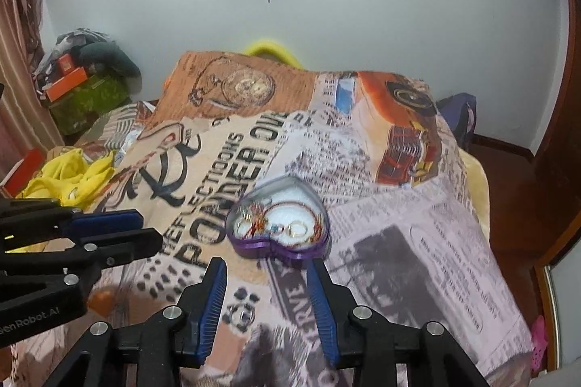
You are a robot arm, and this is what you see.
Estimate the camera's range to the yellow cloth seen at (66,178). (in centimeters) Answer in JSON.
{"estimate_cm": 51.4}
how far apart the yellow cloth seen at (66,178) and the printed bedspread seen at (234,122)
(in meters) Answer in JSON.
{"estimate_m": 0.506}
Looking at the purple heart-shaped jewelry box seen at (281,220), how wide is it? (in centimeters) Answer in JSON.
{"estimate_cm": 9.6}
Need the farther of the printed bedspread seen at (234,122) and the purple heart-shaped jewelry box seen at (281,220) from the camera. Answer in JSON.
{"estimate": "printed bedspread"}
